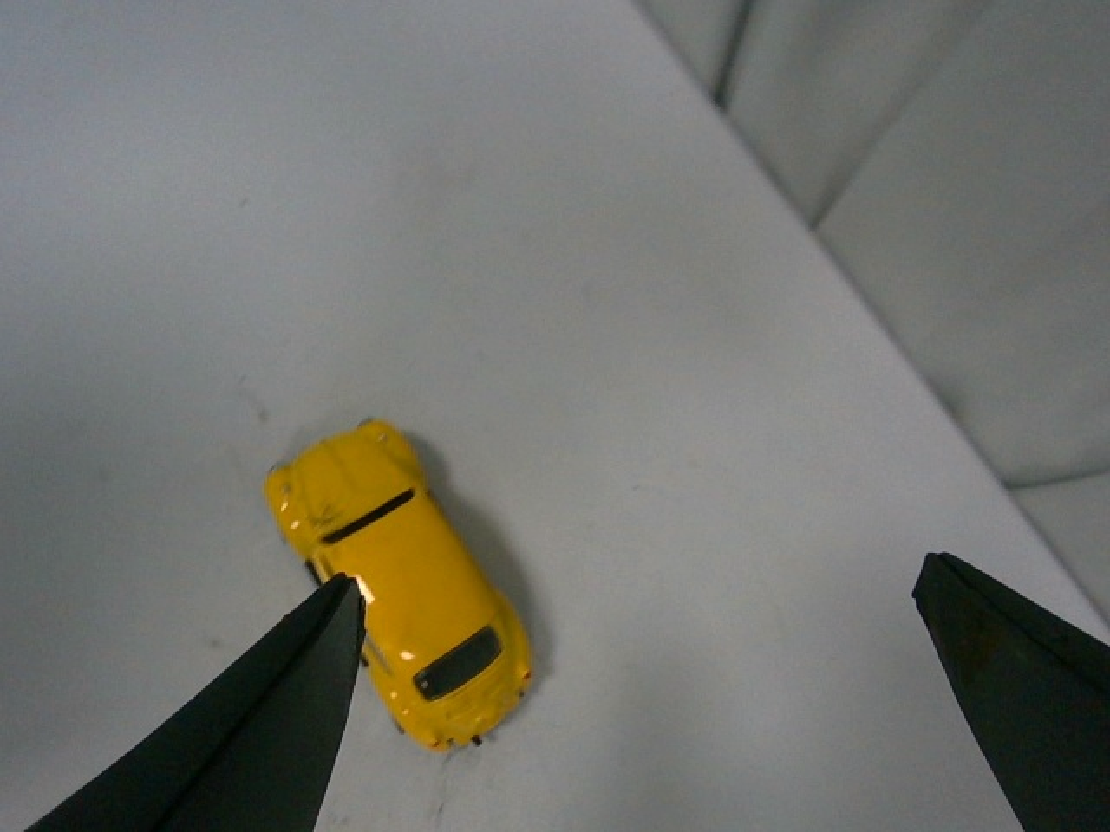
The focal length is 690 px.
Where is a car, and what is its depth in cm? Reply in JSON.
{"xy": [356, 510], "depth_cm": 22.9}
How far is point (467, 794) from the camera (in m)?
0.222
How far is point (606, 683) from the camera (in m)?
0.247
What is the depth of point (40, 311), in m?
0.273
